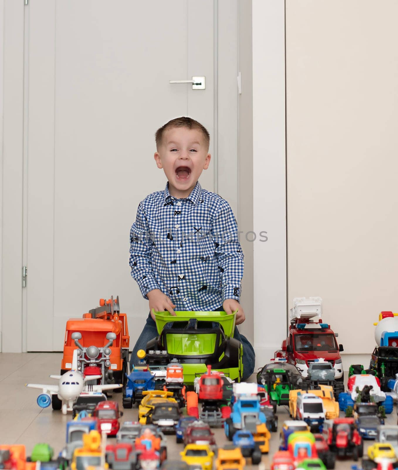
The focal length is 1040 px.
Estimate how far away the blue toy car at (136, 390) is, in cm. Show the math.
Opposite edges: (134, 366), (134, 403)
True span ≈ 10.0 cm
Apparent span = 403 − 366 = 37 px
Distance = focal length × true span ÷ apparent span = 1040 × 10.0 ÷ 37 = 281.1 cm
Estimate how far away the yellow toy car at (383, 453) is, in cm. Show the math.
Opposite edges: (367, 452), (395, 452)
True span ≈ 5.8 cm
Apparent span = 395 − 367 = 28 px
Distance = focal length × true span ÷ apparent span = 1040 × 5.8 ÷ 28 = 215.4 cm
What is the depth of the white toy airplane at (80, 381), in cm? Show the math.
Opposite edges: (26, 385), (121, 386)
True span ≈ 25.3 cm
Apparent span = √((121 − 26)² + (386 − 385)²) = 95 px
Distance = focal length × true span ÷ apparent span = 1040 × 25.3 ÷ 95 = 277.0 cm
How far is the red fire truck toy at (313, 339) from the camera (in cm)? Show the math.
Opposite edges: (305, 297), (305, 377)
True span ≈ 24.0 cm
Apparent span = 377 − 297 = 80 px
Distance = focal length × true span ÷ apparent span = 1040 × 24.0 ÷ 80 = 312.0 cm
